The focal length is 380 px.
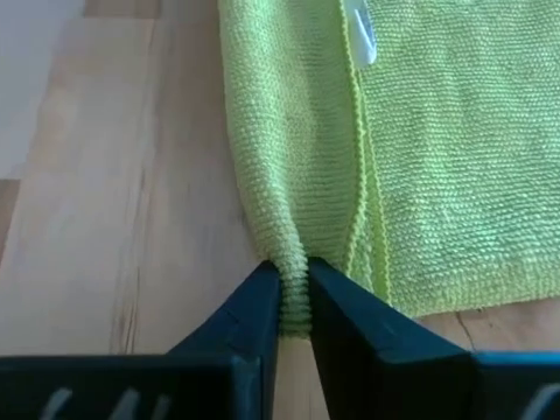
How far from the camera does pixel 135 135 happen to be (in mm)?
121

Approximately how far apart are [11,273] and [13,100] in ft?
0.19

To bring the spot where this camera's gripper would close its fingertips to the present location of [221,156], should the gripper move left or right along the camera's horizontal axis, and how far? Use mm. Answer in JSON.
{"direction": "left", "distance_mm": 22}

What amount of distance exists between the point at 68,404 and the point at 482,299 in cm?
10.0

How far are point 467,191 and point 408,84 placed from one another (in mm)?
39

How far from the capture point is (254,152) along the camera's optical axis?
4.05 inches

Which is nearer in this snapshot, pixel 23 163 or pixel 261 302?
pixel 261 302

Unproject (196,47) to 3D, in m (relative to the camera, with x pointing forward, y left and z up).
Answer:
(0.127, 0.029, 0.056)

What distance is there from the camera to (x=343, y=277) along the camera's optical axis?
0.09m

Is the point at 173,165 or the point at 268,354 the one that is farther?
the point at 173,165

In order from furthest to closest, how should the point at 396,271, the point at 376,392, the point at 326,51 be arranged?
the point at 326,51, the point at 396,271, the point at 376,392

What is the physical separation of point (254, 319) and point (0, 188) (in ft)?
0.32

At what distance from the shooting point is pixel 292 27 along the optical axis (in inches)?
4.87

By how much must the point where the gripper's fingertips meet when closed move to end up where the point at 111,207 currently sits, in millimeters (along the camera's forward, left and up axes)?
(4, 56, 20)

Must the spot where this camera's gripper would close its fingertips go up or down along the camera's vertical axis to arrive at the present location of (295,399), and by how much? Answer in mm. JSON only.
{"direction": "down", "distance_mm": 28}

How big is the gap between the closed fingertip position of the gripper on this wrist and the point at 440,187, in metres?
0.05

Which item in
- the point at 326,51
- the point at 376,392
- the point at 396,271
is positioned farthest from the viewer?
the point at 326,51

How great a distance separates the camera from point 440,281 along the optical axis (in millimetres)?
99

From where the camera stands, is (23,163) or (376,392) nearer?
(376,392)

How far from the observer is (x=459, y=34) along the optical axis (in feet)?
0.44

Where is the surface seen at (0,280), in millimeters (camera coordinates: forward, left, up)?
(104, 82, -21)

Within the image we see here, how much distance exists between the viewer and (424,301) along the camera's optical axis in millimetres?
99

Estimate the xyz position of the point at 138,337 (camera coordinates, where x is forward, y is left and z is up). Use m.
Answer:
(0.103, 0.040, -0.036)

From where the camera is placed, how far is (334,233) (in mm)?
102

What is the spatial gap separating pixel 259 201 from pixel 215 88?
0.05m

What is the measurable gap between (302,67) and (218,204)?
51mm

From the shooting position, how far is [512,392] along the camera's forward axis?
0.04m
